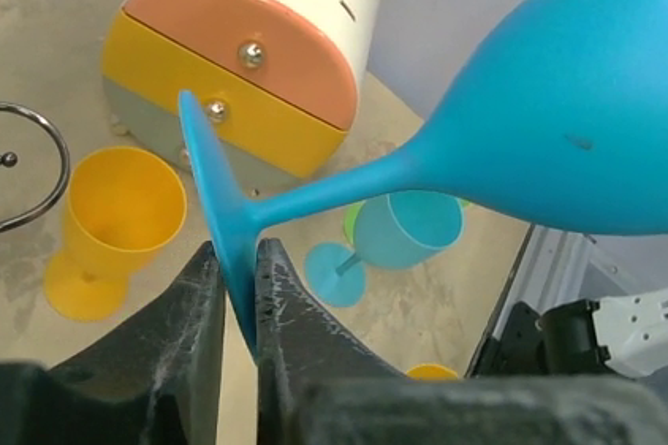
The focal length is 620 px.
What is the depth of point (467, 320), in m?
0.72
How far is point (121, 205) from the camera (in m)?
0.49
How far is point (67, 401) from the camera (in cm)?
4.0
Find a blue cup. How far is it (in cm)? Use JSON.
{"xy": [391, 228], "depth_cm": 53.5}
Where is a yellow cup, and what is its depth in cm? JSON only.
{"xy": [125, 212], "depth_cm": 49.9}
